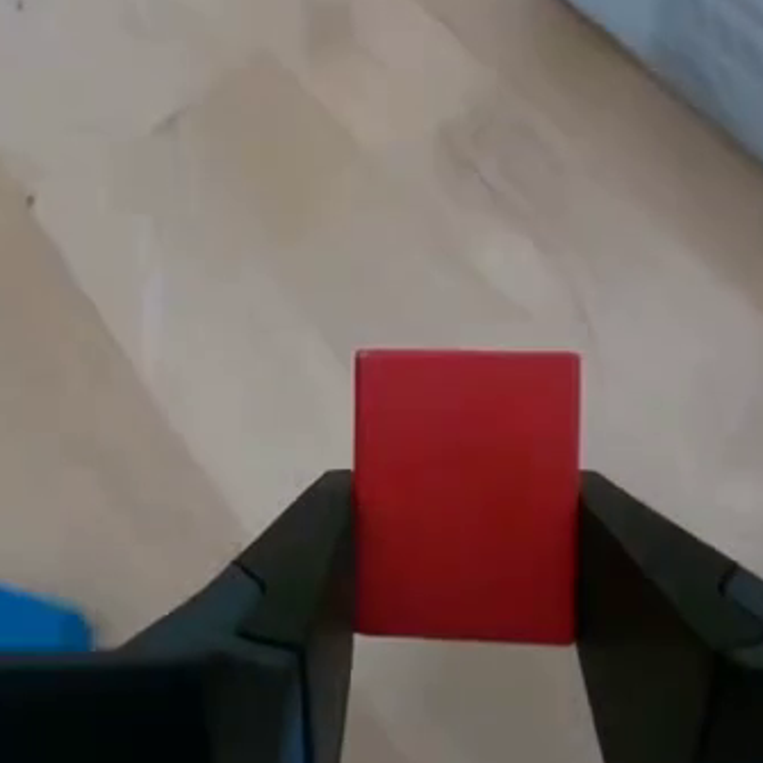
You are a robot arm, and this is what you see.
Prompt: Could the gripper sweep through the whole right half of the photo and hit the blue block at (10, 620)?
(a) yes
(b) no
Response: (b)

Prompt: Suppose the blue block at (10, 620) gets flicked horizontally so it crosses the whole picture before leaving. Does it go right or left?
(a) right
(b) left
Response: (a)

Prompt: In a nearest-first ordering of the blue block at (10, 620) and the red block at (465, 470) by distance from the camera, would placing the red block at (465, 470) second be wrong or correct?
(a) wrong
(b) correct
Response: (a)

